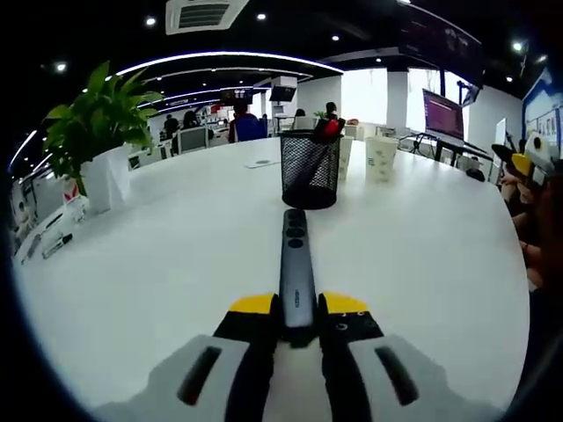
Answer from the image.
> Which one's further back, the spot at pixel (447, 192) or the spot at pixel (236, 95)?
The spot at pixel (236, 95)
> The spot at pixel (296, 238) — depth? Round it.
0.17 m
> Please tell me the depth of the spot at pixel (328, 181) as seen from the camera. Round it.
0.24 m
> From where this photo was taken, how far away is the spot at pixel (440, 200)? Round it.
0.27 m
> Camera-to-spot at pixel (274, 203) range? Round it.
0.27 m
> Say the depth of the spot at pixel (391, 214). Round it.
0.23 m
